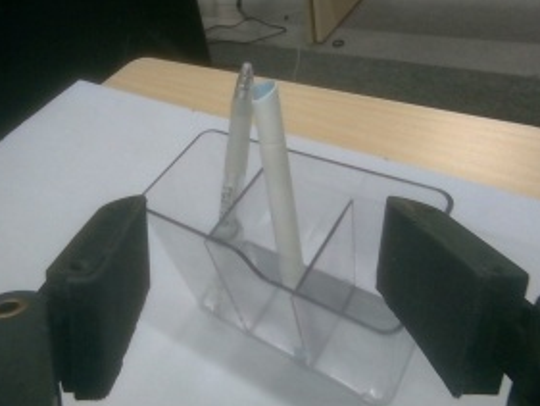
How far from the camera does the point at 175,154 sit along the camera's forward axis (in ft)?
1.246

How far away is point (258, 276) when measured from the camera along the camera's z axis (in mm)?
176

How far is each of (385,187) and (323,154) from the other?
167 mm

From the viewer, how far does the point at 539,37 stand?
1.587 m

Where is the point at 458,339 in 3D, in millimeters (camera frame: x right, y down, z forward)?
(33, 24, 77)

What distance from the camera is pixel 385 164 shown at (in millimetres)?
332

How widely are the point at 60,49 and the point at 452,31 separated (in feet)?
4.766

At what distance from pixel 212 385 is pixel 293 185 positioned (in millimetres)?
124

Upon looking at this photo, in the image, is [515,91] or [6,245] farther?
[515,91]

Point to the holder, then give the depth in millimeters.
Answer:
(300,303), 171 millimeters

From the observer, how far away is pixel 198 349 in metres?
0.252

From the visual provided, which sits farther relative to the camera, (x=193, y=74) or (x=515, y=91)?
(x=515, y=91)

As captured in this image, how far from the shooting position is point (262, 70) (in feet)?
5.733

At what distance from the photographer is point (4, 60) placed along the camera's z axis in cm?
104.0

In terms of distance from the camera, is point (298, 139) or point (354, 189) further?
point (298, 139)

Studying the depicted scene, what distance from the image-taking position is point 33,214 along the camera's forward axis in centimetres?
35.4

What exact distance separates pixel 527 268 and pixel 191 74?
1.333ft

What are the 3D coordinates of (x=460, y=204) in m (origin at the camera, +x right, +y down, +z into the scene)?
(0.128, 0.001, 0.297)
